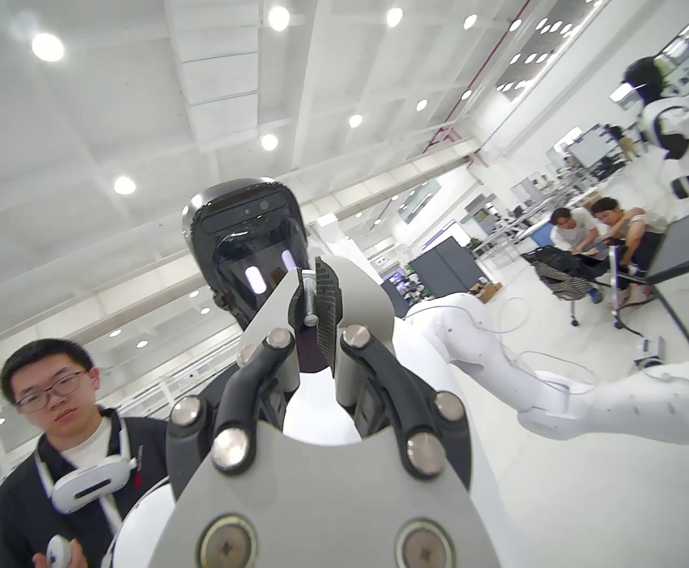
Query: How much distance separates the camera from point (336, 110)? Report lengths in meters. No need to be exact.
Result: 4.5
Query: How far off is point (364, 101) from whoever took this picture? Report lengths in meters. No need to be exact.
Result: 4.7
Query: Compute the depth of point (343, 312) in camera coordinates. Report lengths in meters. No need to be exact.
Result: 0.1
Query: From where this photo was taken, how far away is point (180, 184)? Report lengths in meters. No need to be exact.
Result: 4.1
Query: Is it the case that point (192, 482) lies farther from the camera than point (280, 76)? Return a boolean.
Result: False
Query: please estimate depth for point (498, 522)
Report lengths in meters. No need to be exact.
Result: 0.3
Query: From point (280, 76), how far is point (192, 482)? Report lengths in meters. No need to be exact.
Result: 4.7
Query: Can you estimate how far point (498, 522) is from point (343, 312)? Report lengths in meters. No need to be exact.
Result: 0.4
